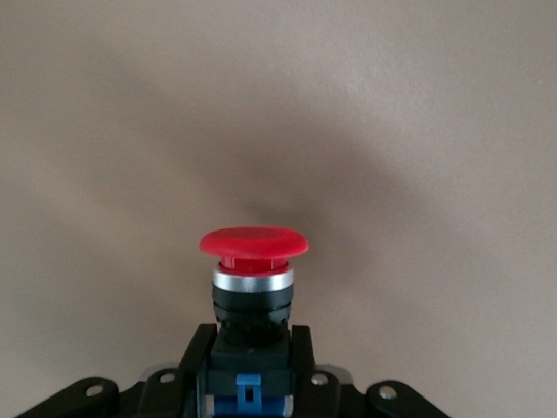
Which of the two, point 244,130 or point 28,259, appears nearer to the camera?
point 244,130

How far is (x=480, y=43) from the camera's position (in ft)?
0.66

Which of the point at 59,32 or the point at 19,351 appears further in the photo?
the point at 19,351

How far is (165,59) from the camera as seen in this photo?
221mm

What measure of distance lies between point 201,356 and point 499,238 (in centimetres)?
18.1

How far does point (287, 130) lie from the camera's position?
223 millimetres

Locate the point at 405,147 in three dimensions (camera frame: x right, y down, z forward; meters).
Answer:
(0.071, -0.034, 0.218)

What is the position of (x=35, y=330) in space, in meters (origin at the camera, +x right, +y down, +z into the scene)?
(-0.169, 0.084, 0.275)

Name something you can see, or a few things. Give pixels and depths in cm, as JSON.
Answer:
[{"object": "red cap", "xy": [254, 244], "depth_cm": 13.4}]

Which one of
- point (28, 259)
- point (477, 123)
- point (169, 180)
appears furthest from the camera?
point (28, 259)

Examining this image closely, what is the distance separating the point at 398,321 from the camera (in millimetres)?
244

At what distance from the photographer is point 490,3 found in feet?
0.64

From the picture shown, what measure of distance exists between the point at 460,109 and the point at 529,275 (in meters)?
0.11

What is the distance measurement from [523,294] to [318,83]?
0.17 m

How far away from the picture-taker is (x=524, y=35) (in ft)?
0.65

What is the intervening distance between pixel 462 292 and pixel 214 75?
0.631 ft

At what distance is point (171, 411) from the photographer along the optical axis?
0.334ft

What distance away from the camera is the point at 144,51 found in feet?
0.72
